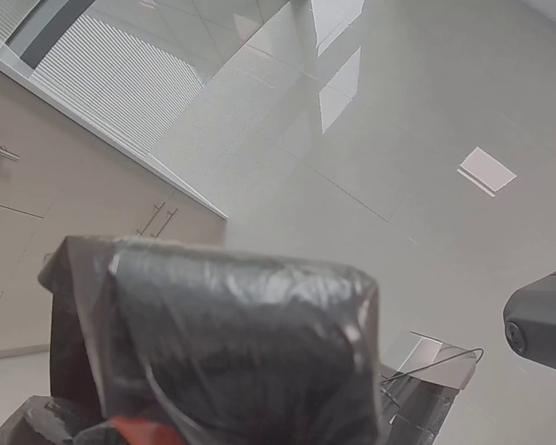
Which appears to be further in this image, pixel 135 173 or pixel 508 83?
pixel 508 83

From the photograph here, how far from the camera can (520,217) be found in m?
1.110

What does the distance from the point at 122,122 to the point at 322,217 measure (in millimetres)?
938

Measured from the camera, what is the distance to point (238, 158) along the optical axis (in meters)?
1.403

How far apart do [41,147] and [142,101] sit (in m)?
0.823

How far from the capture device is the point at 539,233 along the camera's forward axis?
1.077 meters

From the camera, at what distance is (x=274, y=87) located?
145.6cm

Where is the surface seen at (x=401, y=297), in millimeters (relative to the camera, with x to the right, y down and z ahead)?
(491, 297, 1144)

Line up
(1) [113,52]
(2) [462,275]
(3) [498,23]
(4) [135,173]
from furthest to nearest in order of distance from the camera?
1. (3) [498,23]
2. (2) [462,275]
3. (1) [113,52]
4. (4) [135,173]

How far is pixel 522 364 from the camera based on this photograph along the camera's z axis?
0.979m

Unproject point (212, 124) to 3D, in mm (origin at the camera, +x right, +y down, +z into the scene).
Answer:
(-325, -485, 1470)

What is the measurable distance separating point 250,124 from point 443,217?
96.3 cm

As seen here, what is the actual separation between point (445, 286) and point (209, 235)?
102.2 centimetres

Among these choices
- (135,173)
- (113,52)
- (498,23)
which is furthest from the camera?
(498,23)

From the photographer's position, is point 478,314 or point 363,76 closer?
point 478,314

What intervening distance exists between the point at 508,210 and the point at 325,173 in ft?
2.704

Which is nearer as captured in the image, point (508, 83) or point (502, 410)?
point (502, 410)

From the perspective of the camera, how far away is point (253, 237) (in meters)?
1.308

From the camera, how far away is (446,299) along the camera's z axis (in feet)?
3.633

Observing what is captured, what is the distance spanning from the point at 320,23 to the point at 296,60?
298 millimetres

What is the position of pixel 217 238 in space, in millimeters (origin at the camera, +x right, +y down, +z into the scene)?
(-268, 70, 1345)

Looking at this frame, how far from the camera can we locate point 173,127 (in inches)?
59.44

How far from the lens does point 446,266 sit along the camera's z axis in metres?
1.134
